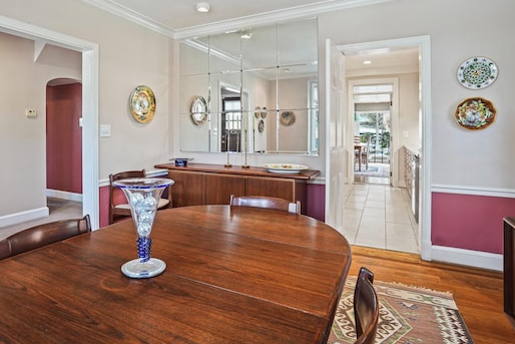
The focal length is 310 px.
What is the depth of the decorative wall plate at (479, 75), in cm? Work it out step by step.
Edges: (456, 73), (498, 73)
Real size ≈ 37.8 cm
Size in pixels = 498 − 456 = 42 px
Depth = focal length × real size / size in pixels = 310 × 37.8 / 42 = 279.0 cm
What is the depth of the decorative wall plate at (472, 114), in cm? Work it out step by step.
Edges: (454, 113), (496, 113)
Real size ≈ 37.5 cm
Size in pixels = 496 − 454 = 42 px
Depth = focal length × real size / size in pixels = 310 × 37.5 / 42 = 276.8 cm
